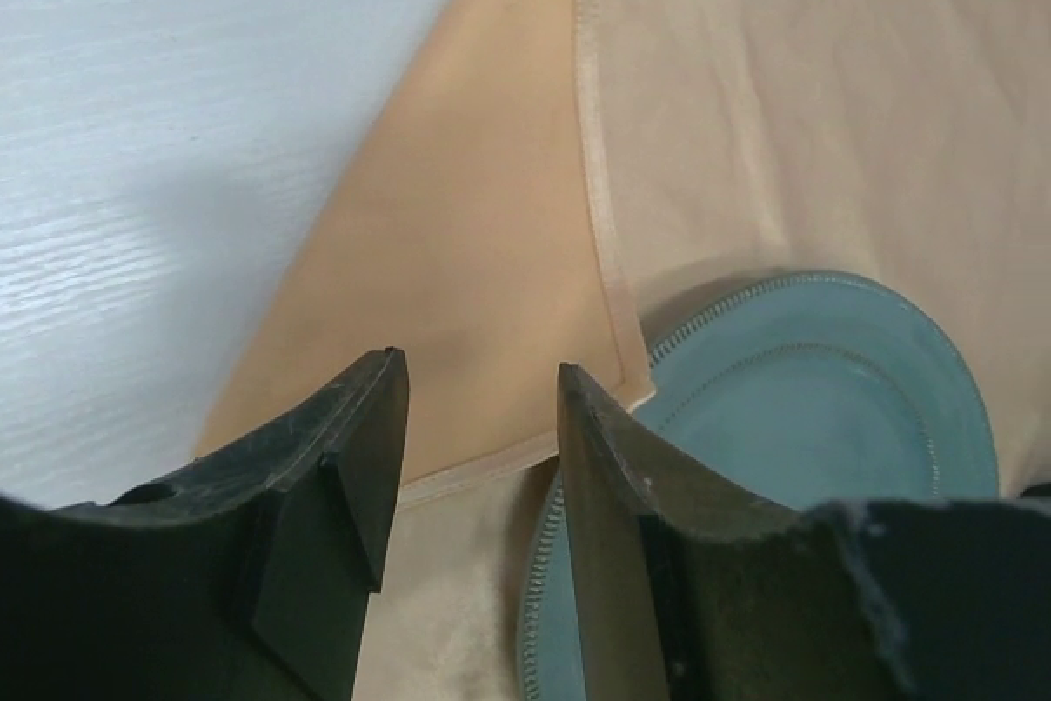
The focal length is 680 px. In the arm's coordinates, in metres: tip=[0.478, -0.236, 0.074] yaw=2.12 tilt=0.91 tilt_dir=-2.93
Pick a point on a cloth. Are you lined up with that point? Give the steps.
Cloth: pixel (449, 251)
Where the gripper would land if lowered straight down: (414, 343)
Offset right in the image ≈ 0.010 m
Offset up in the image ≈ 0.028 m
Image right, in the arm's axes = (cos(yaw), sin(yaw)) = (cos(2.12), sin(2.12)) = (-0.522, 0.853)
Image up, in the arm's axes = (-sin(yaw), cos(yaw)) = (-0.853, -0.522)
Move = offset right × image right + offset up × image up = 0.010 × (-0.522, 0.853) + 0.028 × (-0.853, -0.522) = (-0.029, -0.006) m
New position = tip + move = (0.478, -0.236) + (-0.029, -0.006) = (0.449, -0.242) m
Distance to move = √((-0.029)² + (-0.006)²) = 0.030 m
Lined up (within 0.02 m)? 0.030 ≥ 0.02, so no
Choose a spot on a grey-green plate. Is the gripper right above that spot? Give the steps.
Grey-green plate: pixel (813, 387)
Where the gripper would land if lowered straight down: (414, 343)
Offset right in the image ≈ 0.150 m
Offset up in the image ≈ -0.021 m
Image right, in the arm's axes = (cos(yaw), sin(yaw)) = (cos(2.12), sin(2.12)) = (-0.522, 0.853)
Image up, in the arm's axes = (-sin(yaw), cos(yaw)) = (-0.853, -0.522)
Move = offset right × image right + offset up × image up = 0.150 × (-0.522, 0.853) + (-0.021) × (-0.853, -0.522) = (-0.060, 0.139) m
New position = tip + move = (0.478, -0.236) + (-0.060, 0.139) = (0.418, -0.097) m
Distance to move = √((-0.060)² + 0.139²) = 0.151 m
Lined up (within 0.02 m)? 0.151 ≥ 0.02, so no
